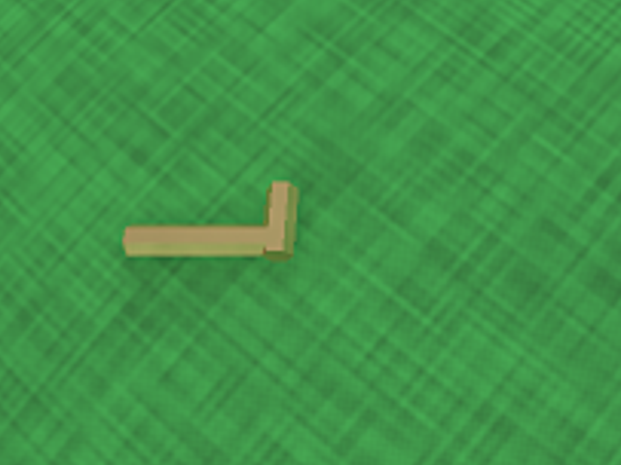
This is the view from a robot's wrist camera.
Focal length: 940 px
Input: How far back from the lens is the surface at [90, 166]?
Output: 23.6 cm
Input: In the actual world, the surface at [90, 166] is how far from the hex key at pixel [224, 237]?
Output: 4.6 cm
Input: Estimate how far from the lens the hex key at pixel [224, 237] is.
Output: 21.6 cm
Input: I need to know: is the surface at [546, 56] over 48 cm from the camera? True or false?
Output: False
Input: What is the true 3D distance from the surface at [546, 56] to the surface at [490, 460]?
Output: 10.3 cm
Input: What depth does the camera see the surface at [490, 460] at?
Output: 19.5 cm
Input: Can you tell how far the surface at [365, 386] is from the camera?
Output: 20.5 cm
